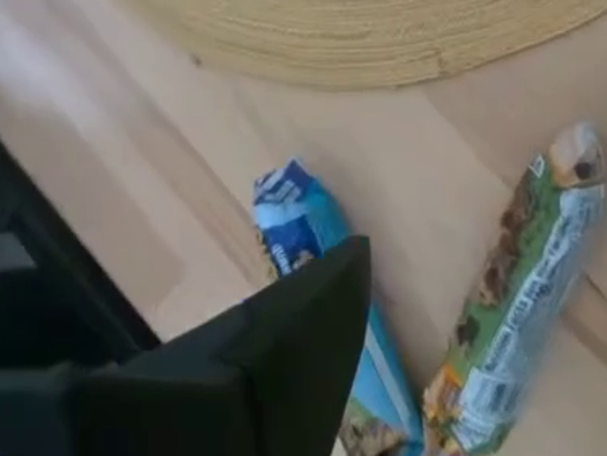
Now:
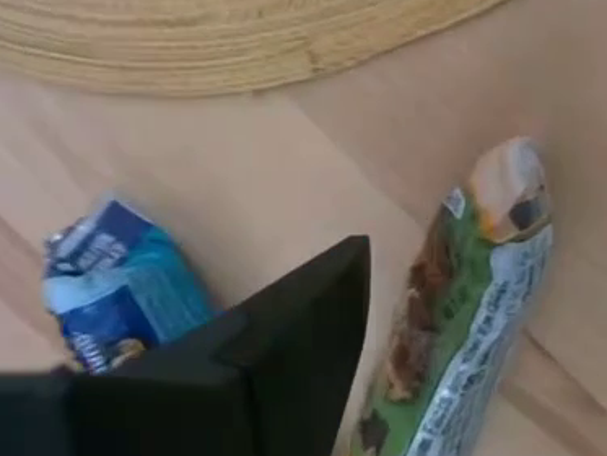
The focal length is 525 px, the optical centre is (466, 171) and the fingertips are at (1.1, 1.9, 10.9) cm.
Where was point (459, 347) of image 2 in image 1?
[535, 265]
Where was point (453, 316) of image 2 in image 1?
[531, 243]
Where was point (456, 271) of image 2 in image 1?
[535, 212]
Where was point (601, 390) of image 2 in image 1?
out of view
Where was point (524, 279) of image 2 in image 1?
[583, 216]
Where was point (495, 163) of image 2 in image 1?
[567, 137]
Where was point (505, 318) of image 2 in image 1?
[568, 244]
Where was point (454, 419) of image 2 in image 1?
[528, 320]
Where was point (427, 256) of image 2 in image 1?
[515, 205]
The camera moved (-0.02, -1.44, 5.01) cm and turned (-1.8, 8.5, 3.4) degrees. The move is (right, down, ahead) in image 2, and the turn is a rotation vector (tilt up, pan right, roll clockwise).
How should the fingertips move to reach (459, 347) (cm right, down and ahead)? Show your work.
Same point in image 1: (535, 265)
Lens distortion: small
With the camera's turn undone = (535, 265) rotated by (1.8, -8.5, -3.4) degrees = (461, 245)
Parallax in y = 245 − 347 = -102 px
Pixels from centre = 245 − 171 = 74 px
Depth = (focal length × move down − pixels from centre × move ahead) ÷ parallax = (525 × (-1.44) − 74 × 5.01) ÷ (-102) = (-756 − 370.74) ÷ (-102) = -1126.74 ÷ (-102) = 11.0 cm
Right of the camera = (x − centre x) × depth ÷ focal length = (459 − 466) × 11.0 ÷ 525 = -0.1 cm
Down from the camera = (y − centre y) × depth ÷ focal length = (347 − 171) × 11.0 ÷ 525 = 3.7 cm
Offset = (right, down, depth) − fingertips = (-0.1, 3.7, 11.0) − (1.1, 1.9, 10.9) = (-1.2, 1.8, 0.1) cm
Between the fingers? no
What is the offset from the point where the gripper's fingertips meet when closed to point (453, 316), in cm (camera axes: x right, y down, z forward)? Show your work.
Same point in image 1: (531, 243)
Lens distortion: small
With the camera's turn undone = (531, 243) rotated by (1.8, -8.5, -3.4) degrees = (456, 224)
Parallax in y = 224 − 316 = -92 px
Pixels from centre = 224 − 171 = 53 px
Depth = (focal length × move down − pixels from centre × move ahead) ÷ parallax = (525 × (-1.44) − 53 × 5.01) ÷ (-92) = (-756 − 265.53) ÷ (-92) = -1021.53 ÷ (-92) = 11.1 cm
Right of the camera = (x − centre x) × depth ÷ focal length = (453 − 466) × 11.1 ÷ 525 = -0.3 cm
Down from the camera = (y − centre y) × depth ÷ focal length = (316 − 171) × 11.1 ÷ 525 = 3.1 cm
Offset = (right, down, depth) − fingertips = (-0.3, 3.1, 11.1) − (1.1, 1.9, 10.9) = (-1.4, 1.2, 0.2) cm
Between the fingers? maybe
